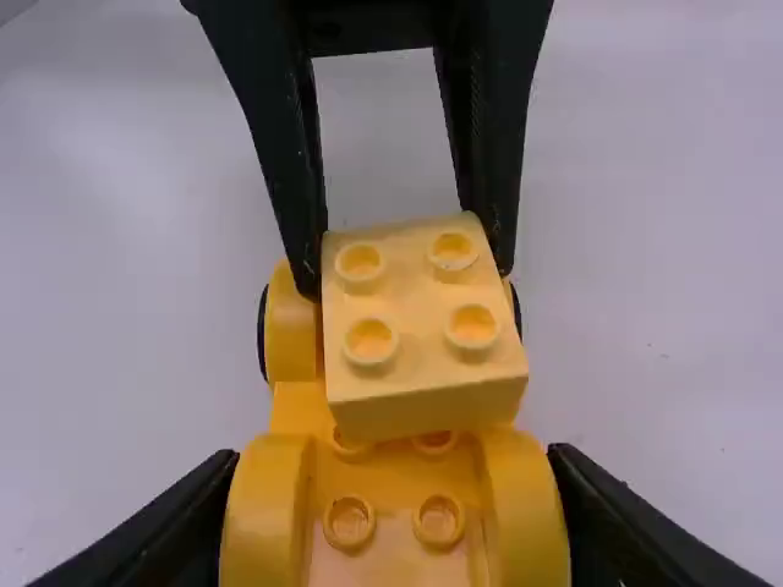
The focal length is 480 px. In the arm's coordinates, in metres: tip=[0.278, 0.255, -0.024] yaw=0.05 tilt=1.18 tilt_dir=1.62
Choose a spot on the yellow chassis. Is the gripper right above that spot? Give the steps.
Yellow chassis: at (394, 495)
Going straight down, the gripper lands at: (396, 474)
Offset right in the image ≈ 0.000 m
Offset up in the image ≈ -0.006 m
Image right, in the arm's axes = (cos(yaw), sin(yaw)) = (cos(0.05), sin(0.05)) = (0.999, 0.050)
Image up, in the arm's axes = (-sin(yaw), cos(yaw)) = (-0.050, 0.999)
Move = offset right · image right + offset up · image up = 0.000 · (0.999, 0.050) + (-0.006) · (-0.050, 0.999) = (0.000, -0.006) m
Goal = tip + move = (0.278, 0.255) + (0.000, -0.006) = (0.278, 0.249) m
Length of the move = √(0.000² + (-0.006)²) = 0.006 m
Lined up (within 0.02 m)? 0.006 < 0.02, so yes
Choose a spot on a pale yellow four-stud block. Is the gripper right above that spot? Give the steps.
Pale yellow four-stud block: at (410, 292)
Going straight down, the gripper lands at: (396, 474)
Offset right in the image ≈ 0.003 m
Offset up in the image ≈ 0.021 m
Image right, in the arm's axes = (cos(yaw), sin(yaw)) = (cos(0.05), sin(0.05)) = (0.999, 0.050)
Image up, in the arm's axes = (-sin(yaw), cos(yaw)) = (-0.050, 0.999)
Move = offset right · image right + offset up · image up = 0.003 · (0.999, 0.050) + 0.021 · (-0.050, 0.999) = (0.002, 0.021) m
Goal = tip + move = (0.278, 0.255) + (0.002, 0.021) = (0.280, 0.276) m
Length of the move = √(0.002² + 0.021²) = 0.021 m
Lined up (within 0.02 m)? 0.021 ≥ 0.02, so no
